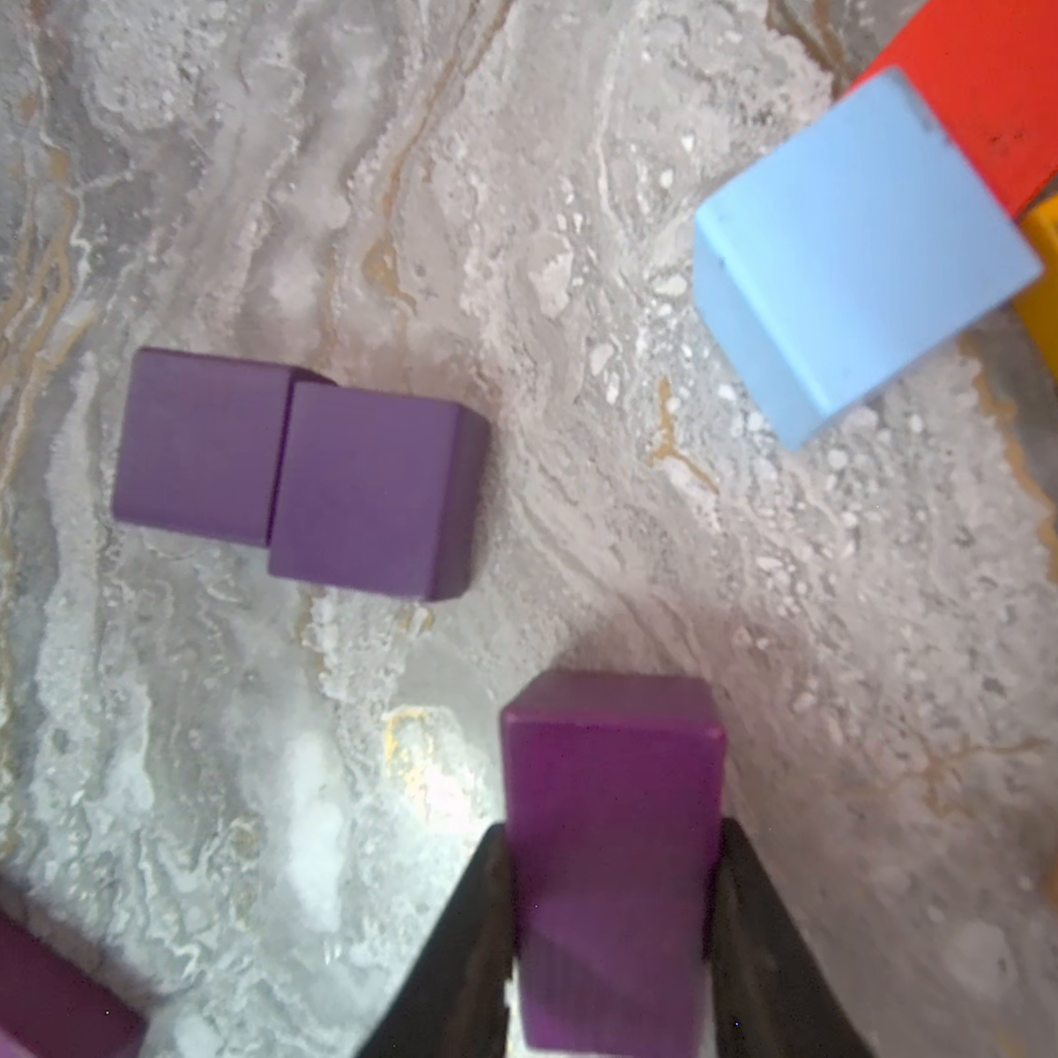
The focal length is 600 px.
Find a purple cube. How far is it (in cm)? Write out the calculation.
Position in the image: (612, 743)
Opposite edges: (512, 860), (713, 870)
Span in the image = √((713 − 512)² + (870 − 860)²) = 201 px
Actual span ≈ 2.8 cm
Depth = focal length × actual span / span in the image = 600 × 2.8 / 201 = 8.4 cm
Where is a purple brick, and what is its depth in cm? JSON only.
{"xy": [206, 406], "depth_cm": 10.0}
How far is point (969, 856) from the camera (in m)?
0.094
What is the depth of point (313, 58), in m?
0.117
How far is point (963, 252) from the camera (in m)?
0.070
